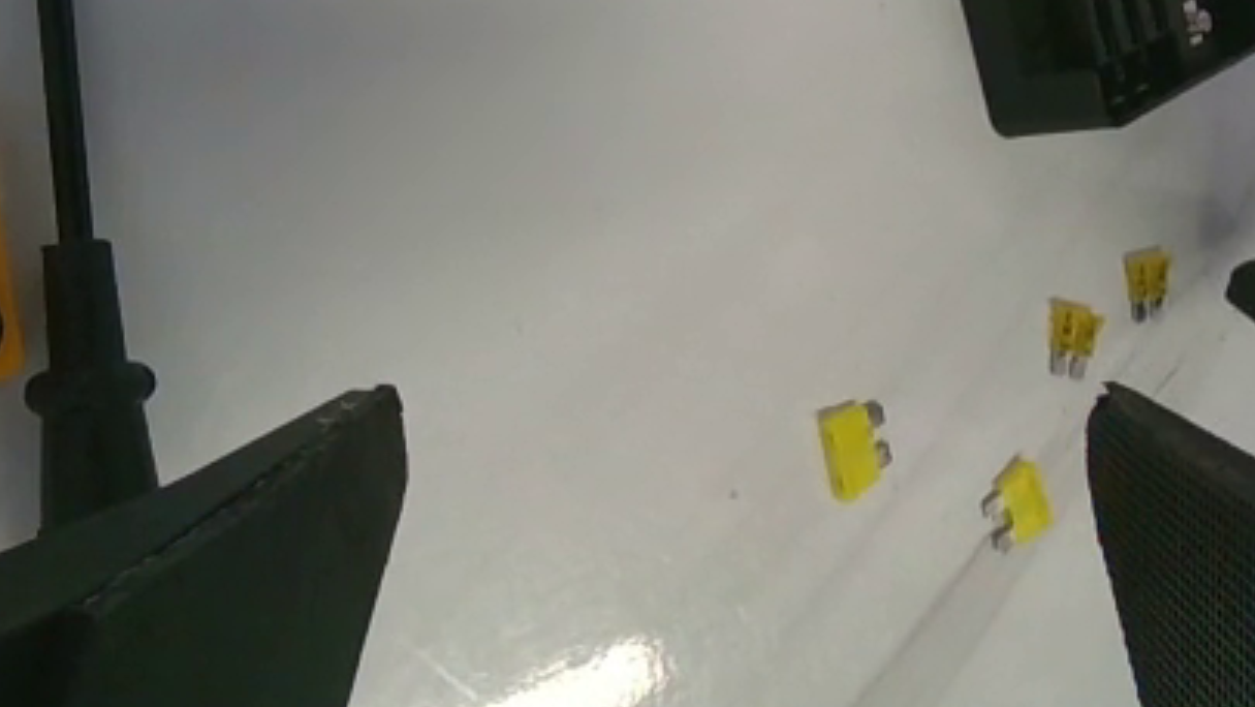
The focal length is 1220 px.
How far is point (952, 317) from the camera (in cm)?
30.0
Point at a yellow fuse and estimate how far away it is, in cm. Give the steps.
Pixel: (850, 429)
Edge pixels: (849, 405), (863, 491)
Apparent size = √((863 - 849)² + (491 - 405)²) = 87 px
Real size ≈ 2.0 cm
Distance from the camera = focal length × real size / apparent size = 1220 × 2.0 / 87 = 28.0 cm
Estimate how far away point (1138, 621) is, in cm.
13.3
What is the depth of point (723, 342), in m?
0.252
